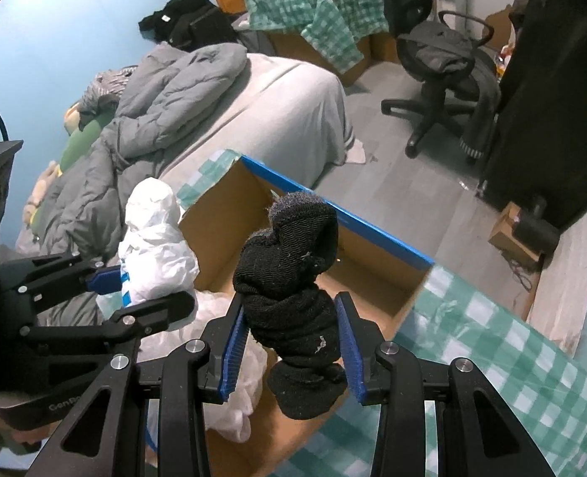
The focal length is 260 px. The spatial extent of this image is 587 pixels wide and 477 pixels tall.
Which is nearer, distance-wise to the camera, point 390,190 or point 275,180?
point 275,180

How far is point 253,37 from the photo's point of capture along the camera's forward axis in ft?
4.64

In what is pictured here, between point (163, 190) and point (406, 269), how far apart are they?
201 mm

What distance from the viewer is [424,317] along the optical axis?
0.846 ft

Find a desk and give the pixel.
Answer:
(512, 365)

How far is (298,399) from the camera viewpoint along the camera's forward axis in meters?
0.10

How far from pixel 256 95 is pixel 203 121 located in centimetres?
23.0

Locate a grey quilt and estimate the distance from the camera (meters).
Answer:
(169, 89), 0.786 meters

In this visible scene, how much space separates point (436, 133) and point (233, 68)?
107.6 cm

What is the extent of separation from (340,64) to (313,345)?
1523 millimetres

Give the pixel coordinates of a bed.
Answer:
(294, 102)

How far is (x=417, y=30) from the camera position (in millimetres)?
772

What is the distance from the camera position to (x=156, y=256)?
130 millimetres

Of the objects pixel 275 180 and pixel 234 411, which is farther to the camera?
pixel 275 180

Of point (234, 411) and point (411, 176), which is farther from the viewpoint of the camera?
point (411, 176)

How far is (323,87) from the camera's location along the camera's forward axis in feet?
2.96

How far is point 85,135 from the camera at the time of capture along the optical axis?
992 millimetres

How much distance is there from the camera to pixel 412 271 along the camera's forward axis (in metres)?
0.21

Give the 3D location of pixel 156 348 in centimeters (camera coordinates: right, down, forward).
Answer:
(-11.7, 9.5, 18.4)

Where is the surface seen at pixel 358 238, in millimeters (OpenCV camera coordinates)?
(61, 0, 234)
